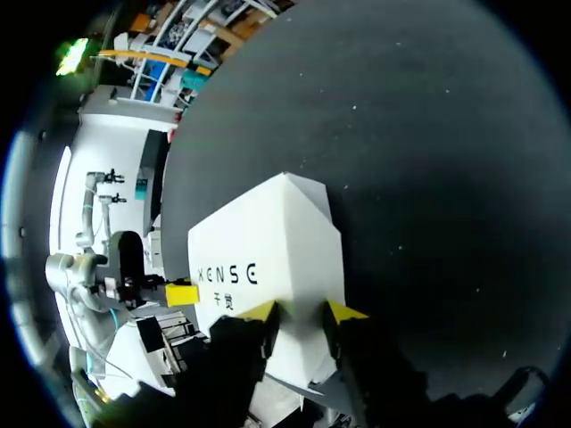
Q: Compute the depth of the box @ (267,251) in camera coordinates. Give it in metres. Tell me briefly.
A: Relative to the camera, the box @ (267,251) sits at a depth of 0.121 m.
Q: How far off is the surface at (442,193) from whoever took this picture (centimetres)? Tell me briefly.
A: Seen from the camera, the surface at (442,193) lies at a depth of 8.7 cm.
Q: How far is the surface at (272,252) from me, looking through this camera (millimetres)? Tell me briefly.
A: The distance from the camera to the surface at (272,252) is 117 mm.
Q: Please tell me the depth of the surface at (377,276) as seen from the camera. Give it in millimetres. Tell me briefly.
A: Measured from the camera, the surface at (377,276) is 114 mm away.
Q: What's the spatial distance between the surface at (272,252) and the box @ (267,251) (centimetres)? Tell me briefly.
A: Going straight from the surface at (272,252) to the box @ (267,251) covers 0.5 cm.
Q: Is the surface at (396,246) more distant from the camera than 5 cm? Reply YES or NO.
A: YES
